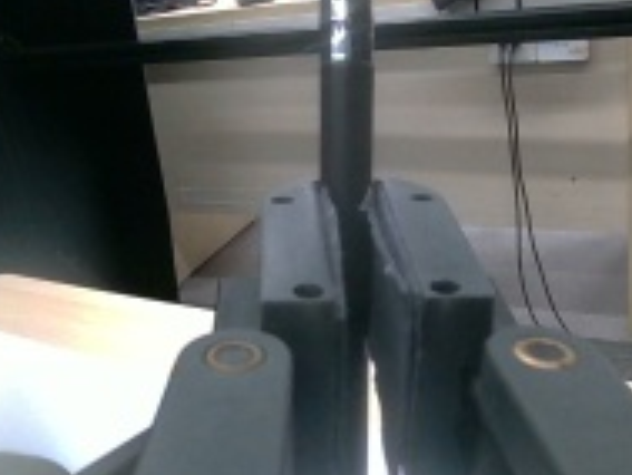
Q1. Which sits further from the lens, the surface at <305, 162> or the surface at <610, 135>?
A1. The surface at <305, 162>.

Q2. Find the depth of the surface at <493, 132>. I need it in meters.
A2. ~1.40 m.

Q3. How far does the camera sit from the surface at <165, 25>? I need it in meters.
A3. ~1.52 m.

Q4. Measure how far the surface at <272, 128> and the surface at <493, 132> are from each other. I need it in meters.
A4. ~0.49 m.

